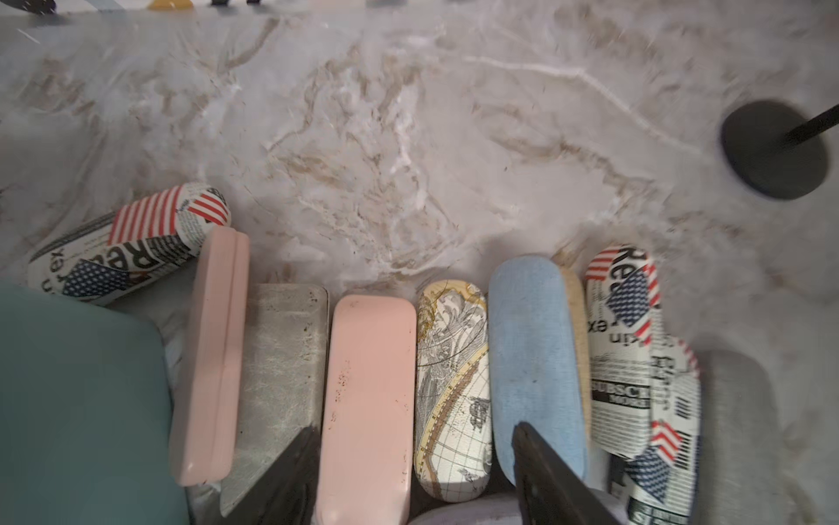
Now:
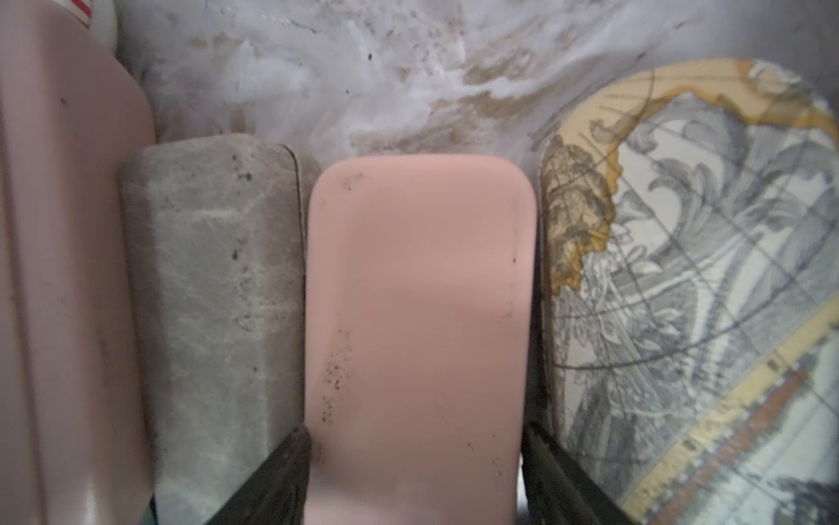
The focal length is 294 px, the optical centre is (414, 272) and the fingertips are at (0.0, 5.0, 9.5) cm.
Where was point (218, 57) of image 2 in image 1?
[280, 241]
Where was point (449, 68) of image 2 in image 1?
[385, 261]
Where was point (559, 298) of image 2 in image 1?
[419, 343]
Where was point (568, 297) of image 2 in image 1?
[422, 342]
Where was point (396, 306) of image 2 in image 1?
[369, 350]
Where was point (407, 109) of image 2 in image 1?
[368, 274]
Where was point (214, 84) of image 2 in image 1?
[276, 252]
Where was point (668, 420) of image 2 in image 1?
[445, 380]
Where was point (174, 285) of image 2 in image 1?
[267, 343]
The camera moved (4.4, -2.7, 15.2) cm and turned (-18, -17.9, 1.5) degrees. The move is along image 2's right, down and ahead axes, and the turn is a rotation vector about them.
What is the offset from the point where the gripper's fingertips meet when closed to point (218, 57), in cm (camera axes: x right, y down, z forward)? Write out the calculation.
Same point in image 1: (280, 241)
Lens distortion: small
With the camera's turn undone = (280, 241) rotated by (18, 17.9, -1.5) degrees = (372, 150)
Disparity in x = 372 - 218 = 154 px
Pixels from centre = 372 - 414 = -42 px
Depth = (focal length × move right - pixels from centre × move ahead) / disparity = (294 × 4.4 - (-42) × 15.2) / 154 = (1293.6 - (-638.4)) / 154 = 1932 / 154 = 12.5 cm
Right of the camera ≈ -8.3 cm
Down from the camera ≈ -8.6 cm
From the fingertips = (right, down, depth) - fingertips = (-8.3, -8.6, 12.5) - (0.0, 5.0, 9.5) = (-8.3, -13.6, 3.0) cm
Is that point where the fingertips would close? no
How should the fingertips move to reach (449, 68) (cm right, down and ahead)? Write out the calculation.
Same point in image 1: (385, 261)
Lens distortion: small, but non-square pixels can throw off triangulation
Depth ≈ 10.5 cm
Right of the camera ≈ 1.2 cm
Down from the camera ≈ -6.8 cm
From the fingertips = (right, down, depth) - fingertips = (1.2, -6.8, 10.5) - (0.0, 5.0, 9.5) = (1.2, -11.8, 1.0) cm
Is that point where the fingertips would close? no
